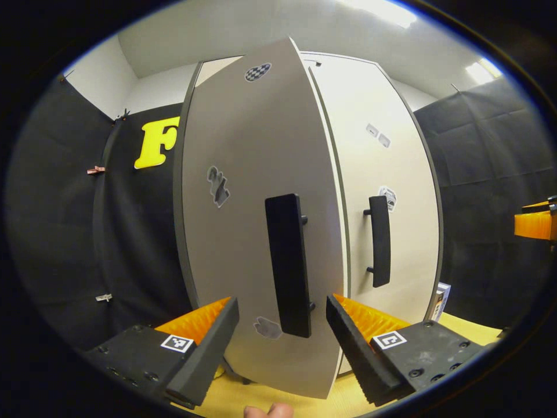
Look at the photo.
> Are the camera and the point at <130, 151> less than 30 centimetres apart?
no
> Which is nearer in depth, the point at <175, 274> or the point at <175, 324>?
point at <175, 324>
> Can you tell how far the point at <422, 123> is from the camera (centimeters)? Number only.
84.7
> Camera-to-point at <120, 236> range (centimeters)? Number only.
63.8
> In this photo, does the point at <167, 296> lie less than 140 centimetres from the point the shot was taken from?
yes
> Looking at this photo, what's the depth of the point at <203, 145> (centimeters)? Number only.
27.6
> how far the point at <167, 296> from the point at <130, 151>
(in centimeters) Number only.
85.0
